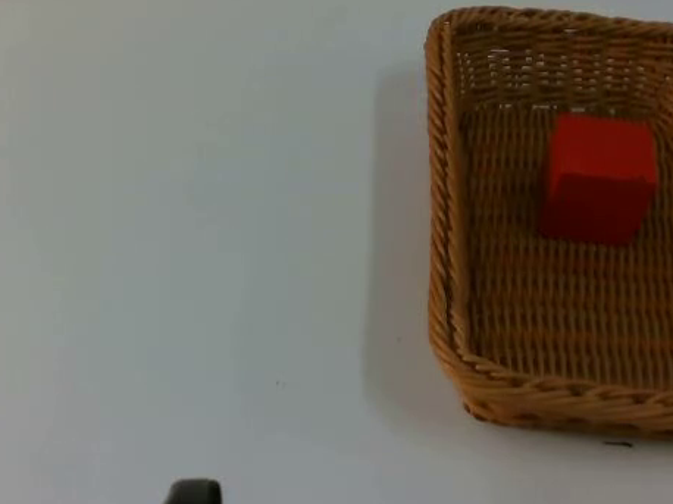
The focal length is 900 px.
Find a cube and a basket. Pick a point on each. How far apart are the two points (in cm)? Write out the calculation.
Cube: at (600, 178), depth ~ 47.5 cm
Basket: at (456, 218), depth ~ 45.8 cm
Offset in the image plane ~ 8.2 cm
Depth offset = 47.5 - 45.8 = 1.7 cm
Distance = sqrt(offset in the image plane**2 + depth offset**2) = sqrt(8.2**2 + 1.7**2) = 8.4 cm
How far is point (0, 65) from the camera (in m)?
0.645
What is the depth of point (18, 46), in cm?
66.0
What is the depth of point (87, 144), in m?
0.592
